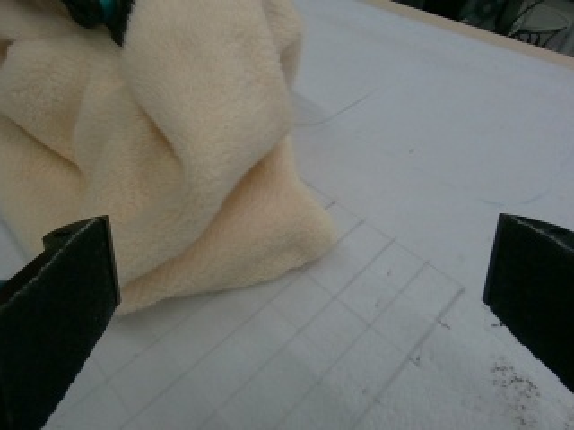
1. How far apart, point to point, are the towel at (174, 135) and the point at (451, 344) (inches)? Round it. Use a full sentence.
The distance from the towel at (174, 135) to the point at (451, 344) is 6 inches.
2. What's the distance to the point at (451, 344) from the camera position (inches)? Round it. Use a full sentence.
The picture puts the point at (451, 344) at a depth of 7 inches.
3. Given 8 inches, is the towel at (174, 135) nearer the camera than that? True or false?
True.
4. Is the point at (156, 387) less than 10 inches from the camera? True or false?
True.
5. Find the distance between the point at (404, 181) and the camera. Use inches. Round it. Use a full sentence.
Judging by eye, the point at (404, 181) is 9 inches from the camera.
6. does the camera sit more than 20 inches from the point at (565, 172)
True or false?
False.
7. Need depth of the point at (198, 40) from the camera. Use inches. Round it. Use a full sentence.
The range from the camera to the point at (198, 40) is 6 inches.
